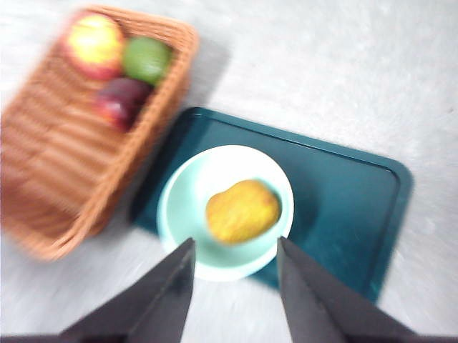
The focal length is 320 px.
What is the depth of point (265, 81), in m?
0.395
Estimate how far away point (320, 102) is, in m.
0.368
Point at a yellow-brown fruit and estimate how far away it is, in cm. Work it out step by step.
Pixel: (242, 211)
Edges: (209, 231), (274, 194)
Size in the image = √((274 − 209)² + (231 − 194)²) = 75 px
Actual size ≈ 6.9 cm
Depth = focal length × actual size ÷ size in the image = 320 × 6.9 ÷ 75 = 29.4 cm
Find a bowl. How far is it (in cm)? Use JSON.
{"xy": [182, 207], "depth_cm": 31.4}
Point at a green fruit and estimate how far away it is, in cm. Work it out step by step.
Pixel: (147, 60)
Edges: (124, 51), (168, 67)
Size in the image = √((168 − 124)² + (67 − 51)²) = 47 px
Actual size ≈ 5.4 cm
Depth = focal length × actual size ÷ size in the image = 320 × 5.4 ÷ 47 = 36.8 cm
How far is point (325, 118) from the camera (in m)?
0.359
